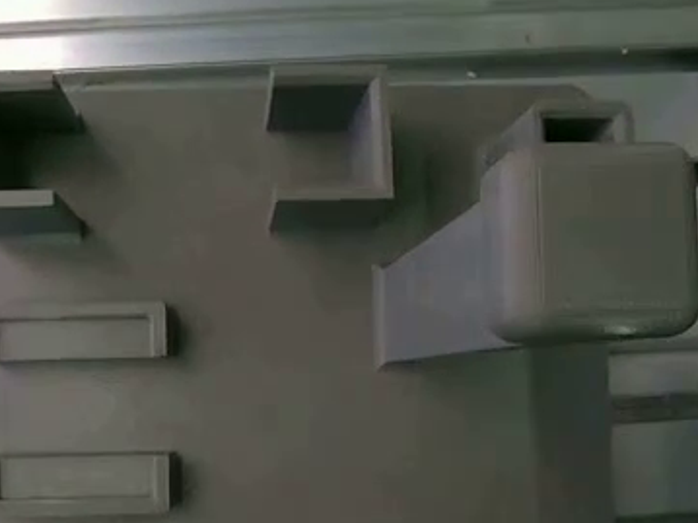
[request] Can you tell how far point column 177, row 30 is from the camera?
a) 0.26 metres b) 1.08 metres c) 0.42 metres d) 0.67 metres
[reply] a
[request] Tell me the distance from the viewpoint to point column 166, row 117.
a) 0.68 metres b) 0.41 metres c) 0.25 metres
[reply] c
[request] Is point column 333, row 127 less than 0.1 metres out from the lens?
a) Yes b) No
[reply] b
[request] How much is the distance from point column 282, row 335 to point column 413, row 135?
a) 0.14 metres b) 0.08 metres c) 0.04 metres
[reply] b
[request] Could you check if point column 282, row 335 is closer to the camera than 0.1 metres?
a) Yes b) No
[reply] b
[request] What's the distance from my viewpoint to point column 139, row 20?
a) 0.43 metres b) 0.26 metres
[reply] b
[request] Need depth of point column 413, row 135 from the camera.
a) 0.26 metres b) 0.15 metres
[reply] a
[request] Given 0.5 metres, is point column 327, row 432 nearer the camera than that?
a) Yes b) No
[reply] a
